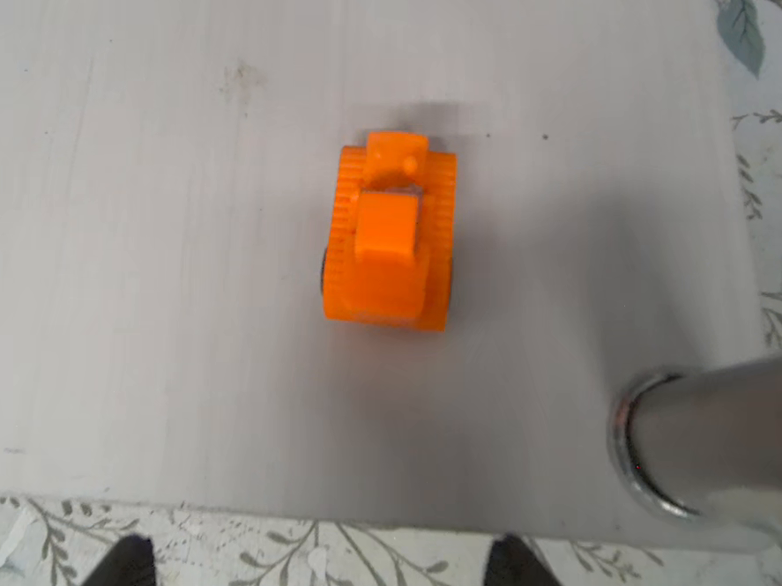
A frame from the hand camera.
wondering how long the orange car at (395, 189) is approximately 4.1 centimetres
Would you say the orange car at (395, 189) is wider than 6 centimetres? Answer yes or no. no
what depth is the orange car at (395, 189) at approximately 13.2 centimetres
